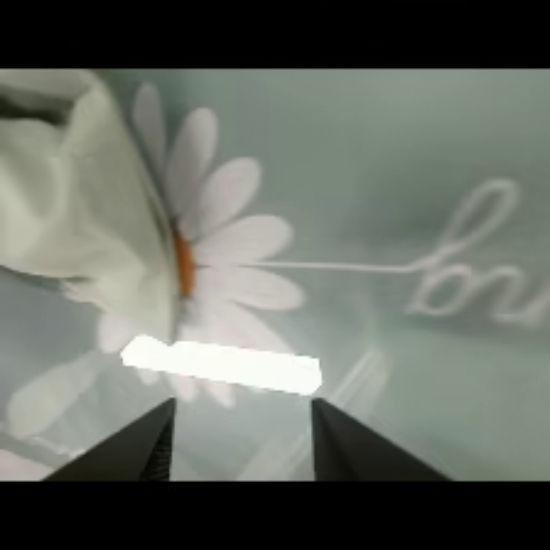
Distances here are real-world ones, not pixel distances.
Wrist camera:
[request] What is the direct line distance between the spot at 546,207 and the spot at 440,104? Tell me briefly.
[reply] Around 3.6 centimeters.
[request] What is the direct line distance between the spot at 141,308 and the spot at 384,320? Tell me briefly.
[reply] Around 9.1 centimeters.
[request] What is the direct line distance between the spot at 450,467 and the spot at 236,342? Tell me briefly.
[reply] Around 8.5 centimeters.
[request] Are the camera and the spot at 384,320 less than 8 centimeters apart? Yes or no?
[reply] No.
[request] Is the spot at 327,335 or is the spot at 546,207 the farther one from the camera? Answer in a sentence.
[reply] The spot at 327,335 is deeper.
